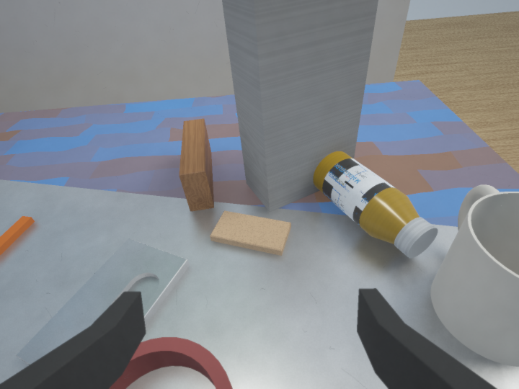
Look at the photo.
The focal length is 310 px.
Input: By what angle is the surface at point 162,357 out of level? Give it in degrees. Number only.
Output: 90
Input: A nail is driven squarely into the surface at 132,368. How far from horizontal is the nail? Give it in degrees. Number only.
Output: 0
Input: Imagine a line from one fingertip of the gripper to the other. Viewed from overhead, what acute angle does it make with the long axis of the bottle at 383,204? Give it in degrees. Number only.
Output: 61
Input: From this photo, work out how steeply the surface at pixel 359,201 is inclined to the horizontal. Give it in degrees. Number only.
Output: 55
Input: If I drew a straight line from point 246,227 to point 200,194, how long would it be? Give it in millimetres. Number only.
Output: 58
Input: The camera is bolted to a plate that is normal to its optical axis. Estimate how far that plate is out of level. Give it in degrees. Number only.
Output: 49
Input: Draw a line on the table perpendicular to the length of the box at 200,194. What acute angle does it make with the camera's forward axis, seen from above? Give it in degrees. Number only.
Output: 82
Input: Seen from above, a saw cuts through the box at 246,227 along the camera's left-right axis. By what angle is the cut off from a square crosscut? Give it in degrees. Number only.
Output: 68
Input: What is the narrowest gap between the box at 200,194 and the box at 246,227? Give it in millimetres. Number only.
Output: 17
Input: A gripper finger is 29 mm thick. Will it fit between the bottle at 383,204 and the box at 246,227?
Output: Yes
